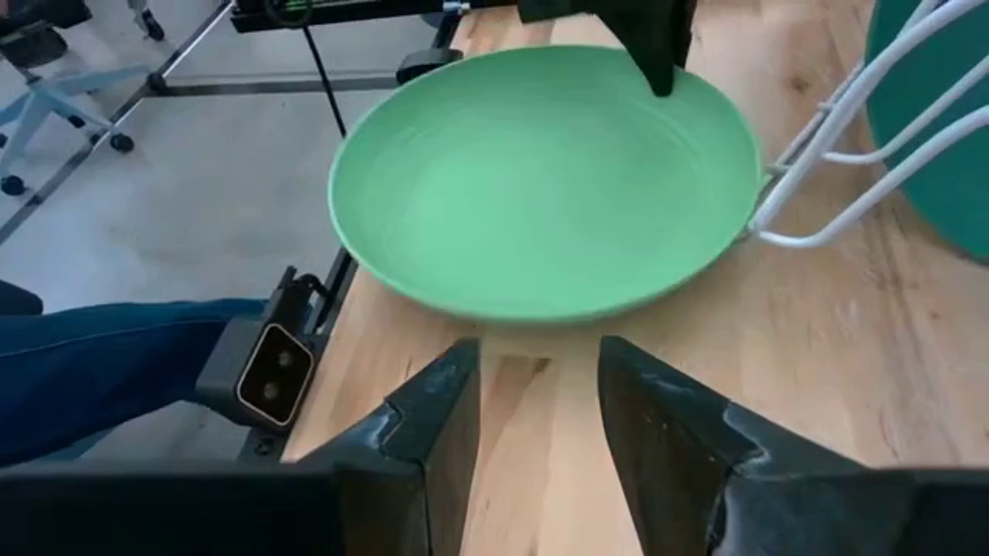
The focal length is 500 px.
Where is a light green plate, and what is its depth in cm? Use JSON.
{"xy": [544, 192], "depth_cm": 33.8}
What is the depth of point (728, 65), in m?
0.388
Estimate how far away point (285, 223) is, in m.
1.388
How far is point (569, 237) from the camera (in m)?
0.313
